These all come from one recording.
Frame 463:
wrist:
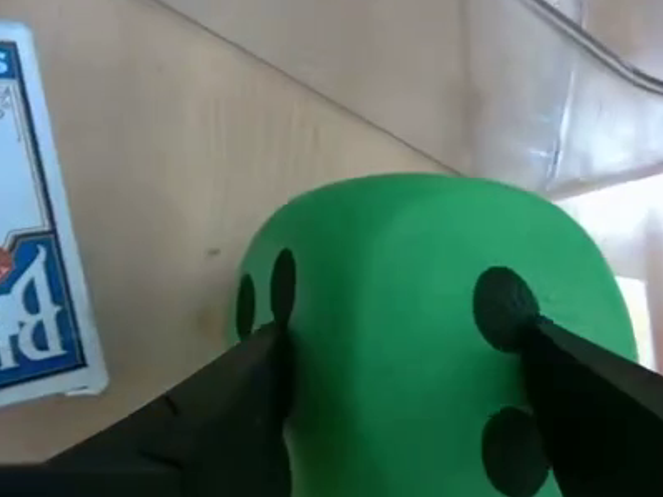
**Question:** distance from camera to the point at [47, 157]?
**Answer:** about 0.135m

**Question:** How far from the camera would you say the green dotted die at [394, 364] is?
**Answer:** about 0.090m

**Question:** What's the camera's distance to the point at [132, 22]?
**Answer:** about 0.167m

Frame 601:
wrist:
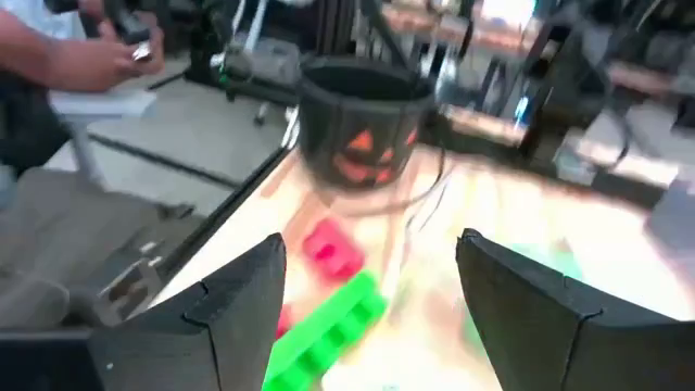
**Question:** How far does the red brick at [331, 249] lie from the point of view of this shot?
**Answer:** about 0.352m

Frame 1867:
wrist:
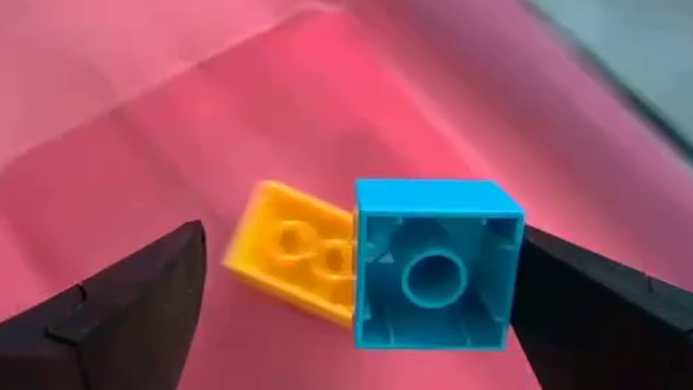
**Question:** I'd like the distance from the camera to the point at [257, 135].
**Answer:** about 0.197m

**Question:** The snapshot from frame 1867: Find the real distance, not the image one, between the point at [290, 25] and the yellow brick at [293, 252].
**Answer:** about 0.117m

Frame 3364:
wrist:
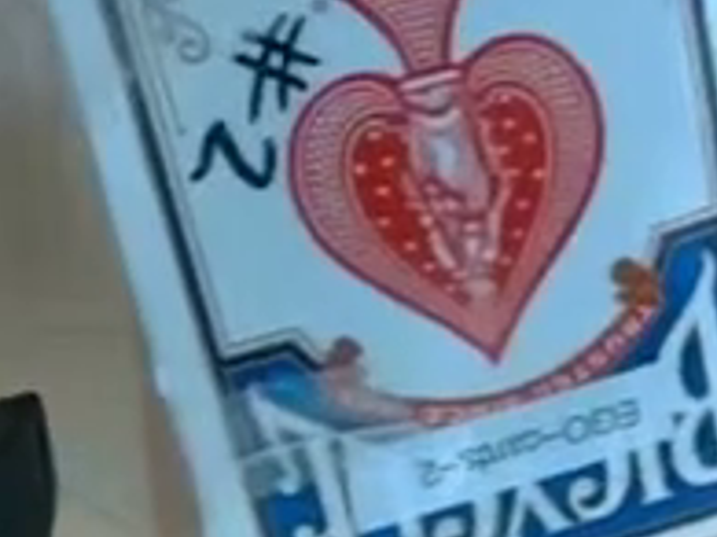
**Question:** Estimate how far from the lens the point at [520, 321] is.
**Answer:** about 0.128m

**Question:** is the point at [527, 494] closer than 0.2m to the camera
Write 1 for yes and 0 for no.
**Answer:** 1

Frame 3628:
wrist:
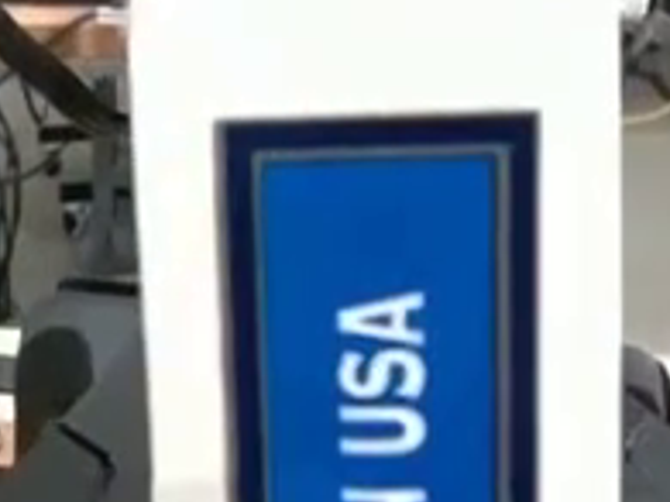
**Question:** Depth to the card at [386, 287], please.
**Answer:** about 0.058m

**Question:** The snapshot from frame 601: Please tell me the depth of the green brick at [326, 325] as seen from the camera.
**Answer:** about 0.280m

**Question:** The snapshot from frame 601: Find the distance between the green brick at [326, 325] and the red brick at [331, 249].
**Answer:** about 0.087m

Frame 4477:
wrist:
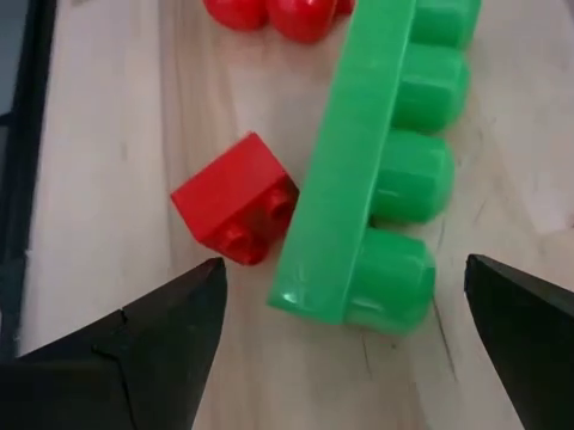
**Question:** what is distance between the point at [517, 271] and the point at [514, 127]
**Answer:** about 0.065m

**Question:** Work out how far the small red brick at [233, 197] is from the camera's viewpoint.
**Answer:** about 0.112m

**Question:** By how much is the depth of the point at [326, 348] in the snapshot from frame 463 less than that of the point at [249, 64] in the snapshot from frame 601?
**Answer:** 0.583m

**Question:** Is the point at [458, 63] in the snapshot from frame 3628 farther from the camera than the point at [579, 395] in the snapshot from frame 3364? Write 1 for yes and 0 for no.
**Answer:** 0

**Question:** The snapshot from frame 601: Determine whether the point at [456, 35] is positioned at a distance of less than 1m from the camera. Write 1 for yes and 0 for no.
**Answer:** 0

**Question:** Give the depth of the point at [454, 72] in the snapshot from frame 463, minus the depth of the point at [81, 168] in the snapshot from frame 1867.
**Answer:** 0.042m

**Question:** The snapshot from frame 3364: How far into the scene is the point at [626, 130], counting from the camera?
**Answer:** about 0.124m

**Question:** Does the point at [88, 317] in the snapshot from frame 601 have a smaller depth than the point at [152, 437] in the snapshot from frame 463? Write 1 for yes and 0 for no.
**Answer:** 0

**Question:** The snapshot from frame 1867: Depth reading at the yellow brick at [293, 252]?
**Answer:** about 0.157m

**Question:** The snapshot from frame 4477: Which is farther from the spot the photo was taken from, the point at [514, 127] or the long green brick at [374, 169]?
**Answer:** the point at [514, 127]

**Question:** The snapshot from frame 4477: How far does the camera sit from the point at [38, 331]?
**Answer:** about 0.162m

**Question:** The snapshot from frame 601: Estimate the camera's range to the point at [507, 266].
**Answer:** about 0.079m

